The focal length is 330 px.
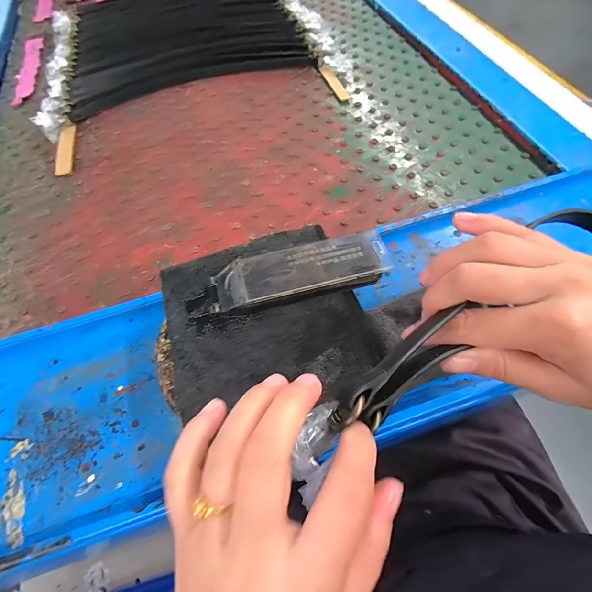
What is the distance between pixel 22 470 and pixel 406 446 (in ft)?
1.43

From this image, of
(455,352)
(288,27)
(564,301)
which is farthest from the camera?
(288,27)

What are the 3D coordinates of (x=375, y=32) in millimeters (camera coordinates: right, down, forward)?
(164, -546, 693)

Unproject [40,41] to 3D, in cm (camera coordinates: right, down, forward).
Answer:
(-57.5, -57.2, 75.2)

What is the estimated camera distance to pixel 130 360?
33.2 cm

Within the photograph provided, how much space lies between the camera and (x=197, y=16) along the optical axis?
749 millimetres

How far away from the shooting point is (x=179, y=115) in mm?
575

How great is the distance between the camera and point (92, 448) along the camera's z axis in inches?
11.48

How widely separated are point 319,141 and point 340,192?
11.6cm

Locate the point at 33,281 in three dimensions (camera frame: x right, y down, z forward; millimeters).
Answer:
(-324, -17, 412)

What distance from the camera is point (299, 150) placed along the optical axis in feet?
1.66

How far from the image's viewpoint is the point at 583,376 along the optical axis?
14.4 centimetres

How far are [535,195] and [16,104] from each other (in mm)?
889

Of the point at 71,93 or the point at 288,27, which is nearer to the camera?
the point at 71,93

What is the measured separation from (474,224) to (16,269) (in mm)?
512

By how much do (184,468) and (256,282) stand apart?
155 millimetres

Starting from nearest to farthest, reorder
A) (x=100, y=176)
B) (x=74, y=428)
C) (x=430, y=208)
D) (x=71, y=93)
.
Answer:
1. (x=74, y=428)
2. (x=430, y=208)
3. (x=100, y=176)
4. (x=71, y=93)

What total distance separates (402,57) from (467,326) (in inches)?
26.78

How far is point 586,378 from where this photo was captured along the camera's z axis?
5.66 inches

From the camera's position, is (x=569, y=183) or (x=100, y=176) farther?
(x=100, y=176)

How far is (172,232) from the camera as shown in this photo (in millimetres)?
440

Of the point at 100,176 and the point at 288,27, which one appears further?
the point at 288,27

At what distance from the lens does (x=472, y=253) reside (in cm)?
16.7
